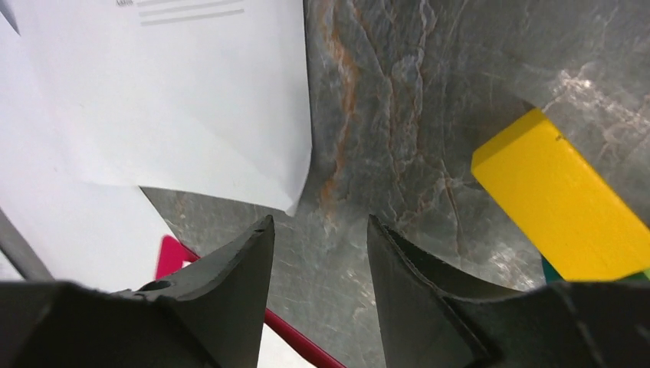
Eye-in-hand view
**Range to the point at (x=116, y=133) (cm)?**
21.1 centimeters

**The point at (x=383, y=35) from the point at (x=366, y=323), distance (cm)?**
13.9 centimeters

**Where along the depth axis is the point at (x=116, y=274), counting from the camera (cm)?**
27.7 centimeters

